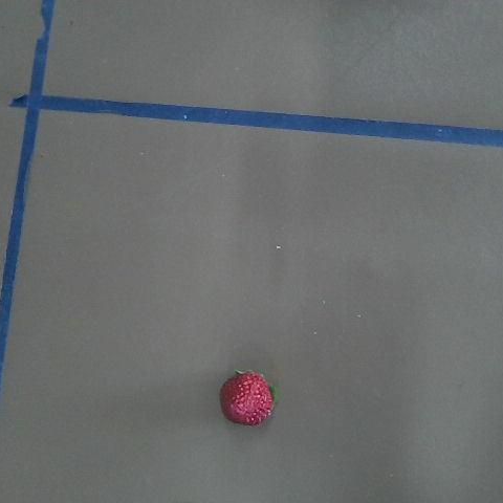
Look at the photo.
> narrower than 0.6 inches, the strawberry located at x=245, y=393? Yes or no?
no
